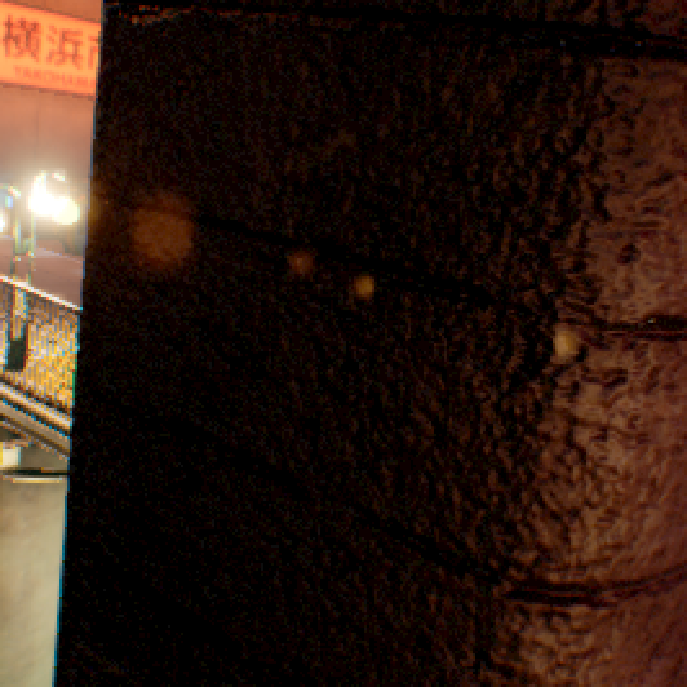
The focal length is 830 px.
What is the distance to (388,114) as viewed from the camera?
129cm

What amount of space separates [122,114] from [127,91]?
48 millimetres

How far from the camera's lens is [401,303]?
1.31 metres

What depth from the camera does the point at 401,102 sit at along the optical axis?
1270 mm

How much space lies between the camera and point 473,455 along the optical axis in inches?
49.2

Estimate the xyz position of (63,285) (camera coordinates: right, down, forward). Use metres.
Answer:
(-4.58, -1.03, 14.67)

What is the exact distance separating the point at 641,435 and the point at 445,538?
13.7 inches

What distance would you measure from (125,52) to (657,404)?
4.05 ft

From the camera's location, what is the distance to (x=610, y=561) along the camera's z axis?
4.04ft

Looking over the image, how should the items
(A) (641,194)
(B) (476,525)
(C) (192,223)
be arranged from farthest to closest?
(C) (192,223) > (B) (476,525) > (A) (641,194)

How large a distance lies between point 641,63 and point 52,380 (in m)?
8.68

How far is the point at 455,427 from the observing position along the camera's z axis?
1.27 meters

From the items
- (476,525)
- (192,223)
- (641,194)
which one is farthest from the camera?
(192,223)

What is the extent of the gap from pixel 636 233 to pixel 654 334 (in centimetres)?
15

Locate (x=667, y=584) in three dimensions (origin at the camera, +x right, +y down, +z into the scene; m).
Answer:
(0.54, 0.40, 1.32)

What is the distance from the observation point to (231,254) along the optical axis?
1.56m

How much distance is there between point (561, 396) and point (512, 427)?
9 centimetres

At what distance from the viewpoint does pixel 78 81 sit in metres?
18.8

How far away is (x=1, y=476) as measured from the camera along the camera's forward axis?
10109mm

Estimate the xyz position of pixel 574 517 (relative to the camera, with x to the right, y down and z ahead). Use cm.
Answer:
(35, 26, 120)

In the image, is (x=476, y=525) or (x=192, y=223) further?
(x=192, y=223)
